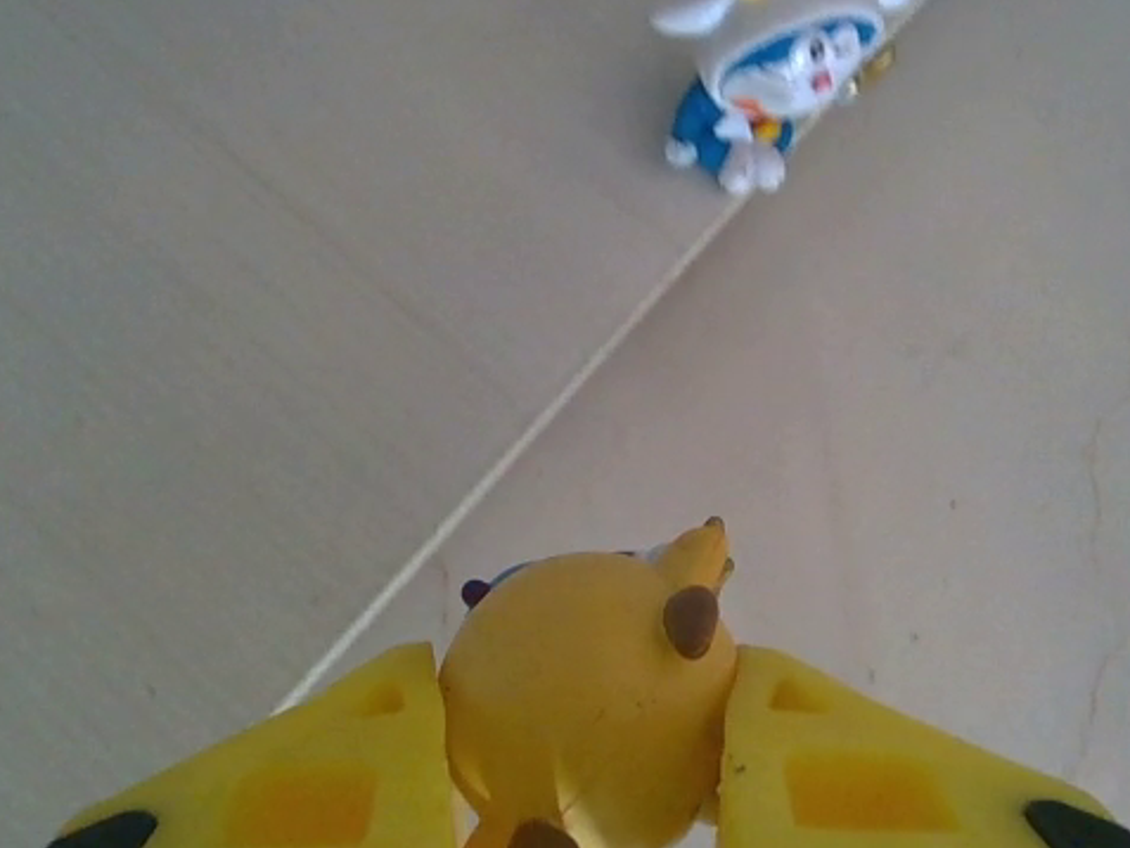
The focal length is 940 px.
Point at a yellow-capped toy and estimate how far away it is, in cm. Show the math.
Location: (591, 666)
Endpoints: (448, 732), (726, 706)
Size in pixels = sqrt((726 - 448)^2 + (732 - 706)^2) = 279 px
Actual size: about 2.4 cm
Distance = focal length * actual size / size in pixels = 940 * 2.4 / 279 = 8.1 cm
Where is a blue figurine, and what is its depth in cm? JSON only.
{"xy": [787, 20], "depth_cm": 13.1}
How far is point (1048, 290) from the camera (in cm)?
24.6
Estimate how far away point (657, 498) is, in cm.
21.8
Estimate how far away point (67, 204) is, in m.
0.153
